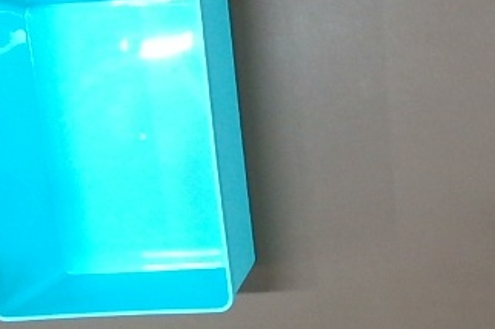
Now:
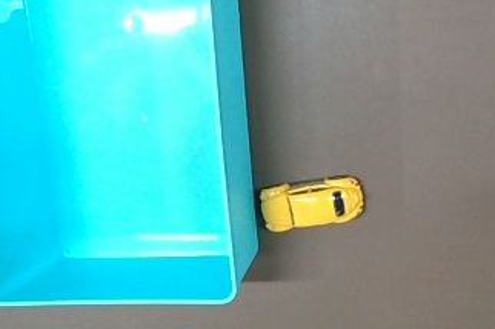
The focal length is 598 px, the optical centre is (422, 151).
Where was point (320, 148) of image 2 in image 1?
[312, 160]
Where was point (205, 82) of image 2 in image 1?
[200, 100]
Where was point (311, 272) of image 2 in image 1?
[306, 282]
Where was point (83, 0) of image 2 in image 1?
[82, 25]
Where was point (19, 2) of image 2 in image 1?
[22, 29]
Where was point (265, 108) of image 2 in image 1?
[258, 123]
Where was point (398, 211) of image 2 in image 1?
[390, 220]
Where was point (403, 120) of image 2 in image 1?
[391, 131]
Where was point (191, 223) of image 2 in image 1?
[189, 237]
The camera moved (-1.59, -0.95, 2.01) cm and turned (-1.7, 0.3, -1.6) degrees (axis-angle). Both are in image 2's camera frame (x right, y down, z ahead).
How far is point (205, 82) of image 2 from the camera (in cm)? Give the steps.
Same point in image 1: (200, 100)
Lens distortion: small
Corrected for the turn = (200, 100) rotated by (1.7, -0.3, 1.6) degrees = (197, 76)
Parallax in x = 197 − 205 = -8 px, too small to triangulate
Estimated depth ≈ 61.5 cm
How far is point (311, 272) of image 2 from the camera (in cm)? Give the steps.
Same point in image 1: (306, 282)
Lens distortion: small
Corrected for the turn = (306, 282) rotated by (1.7, -0.3, 1.6) degrees = (300, 260)
Parallax in y = 260 − 272 = -12 px
Pixels from centre = 260 − 151 = 109 px
Depth = (focal length × move down − pixels from centre × move ahead) / parallax = (598 × (-0.95) − 109 × 2.01) / (-12) = (-568.1 − 219.09) / (-12) = -787.19 / (-12) = 65.6 cm
